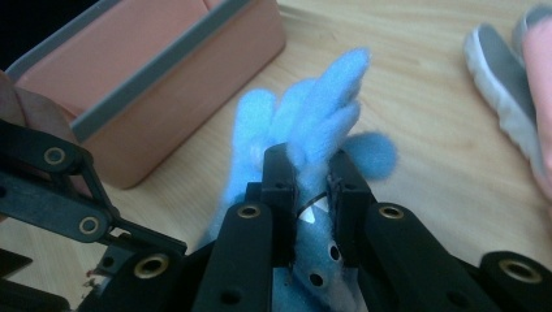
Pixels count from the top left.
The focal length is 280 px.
Where along the depth axis is point (103, 151), counting from the camera?
=> 230 millimeters.
Depth reading at point (198, 142)?
=> Looks like 281 millimeters.
how far is it point (542, 100) to point (119, 180)
=> 313 millimeters or so.
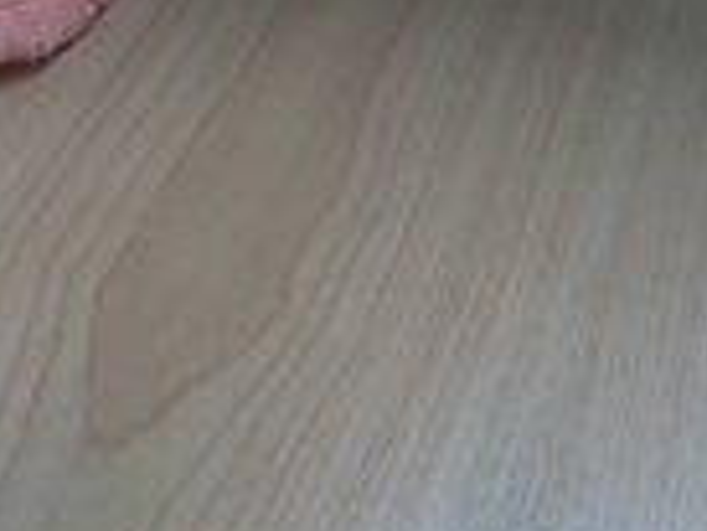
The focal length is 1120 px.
Where along the depth axis is point (642, 456), counting from the camera?
=> 149 millimeters.
Depth reading at point (64, 440)?
=> Looks like 127 millimeters.
how far is it point (704, 219) to point (642, 456)
=> 48 millimeters or so.
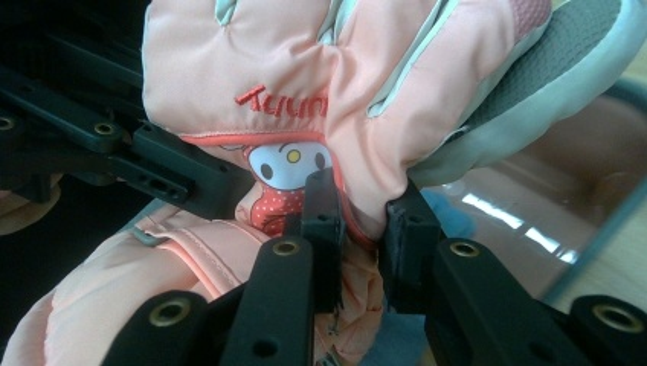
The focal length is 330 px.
Where along the depth axis is point (75, 20), counting from the camera?
=> 132 millimeters.
Depth reading at point (516, 23)?
=> Looks like 70 millimeters.
how far is it point (516, 23) to point (75, 20)
=> 157 millimeters or so.
